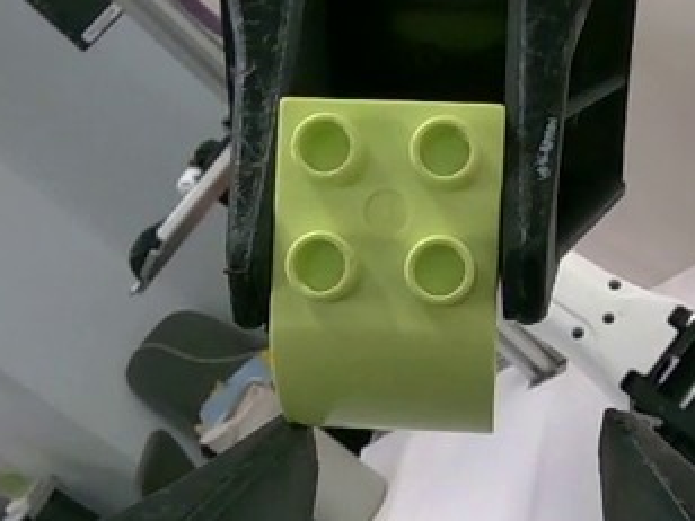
1. What depth would a depth sensor at the camera report for the point at x=321, y=197 in m? A rough figure will do. Leave out the unit.
0.12
2. If you stretched a string from the point at x=321, y=197 straight to the point at x=296, y=14, how long would it be in m? A rough figure will do. Leave out the unit.
0.04
3. Please tell me the depth of the point at x=247, y=447 as seen from the camera. In m, please. A rough figure will do. Leave out the unit.
0.12
4. Say the depth of the point at x=253, y=145. In m, please. A rough figure will do. Leave out the unit.
0.13
5. the camera and the point at x=470, y=57 less than 0.08 m apart?
No.
6. please estimate depth for the point at x=529, y=113
In m, please. A rough figure will do. Leave out the unit.
0.13
7. How distant is the point at x=12, y=382 from the point at x=470, y=57 in m? A rough figure will do. Leave out the unit.
2.83
8. Straight-line distance, the point at x=247, y=447 to the point at x=529, y=113 in m? A rough figure will do. Leave out the unit.
0.06
